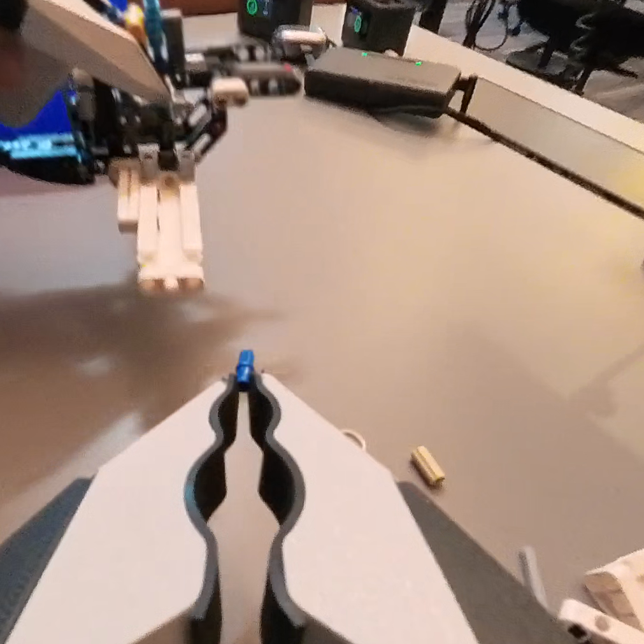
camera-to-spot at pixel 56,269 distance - 283 millimetres
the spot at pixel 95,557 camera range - 69 millimetres
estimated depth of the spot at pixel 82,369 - 229 millimetres
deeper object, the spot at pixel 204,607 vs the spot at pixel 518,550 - the spot at pixel 518,550
